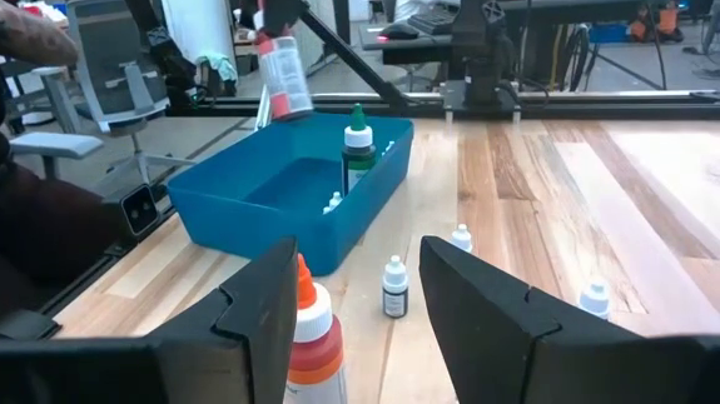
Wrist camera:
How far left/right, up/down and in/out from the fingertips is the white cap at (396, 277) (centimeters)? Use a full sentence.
In gripper coordinates, the offset from the fingertips to the white cap at (396, 277) is 4.6 centimeters right, 11.5 centimeters down and 15.8 centimeters forward.
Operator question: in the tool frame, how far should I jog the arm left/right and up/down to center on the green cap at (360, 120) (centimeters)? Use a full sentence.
The in-plane displacement from the gripper axis to the green cap at (360, 120) amounts to 2.9 centimeters right and 2.9 centimeters down.
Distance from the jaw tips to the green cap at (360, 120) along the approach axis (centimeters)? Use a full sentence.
The along-axis distance from the fingertips to the green cap at (360, 120) works out to 29.9 centimeters.
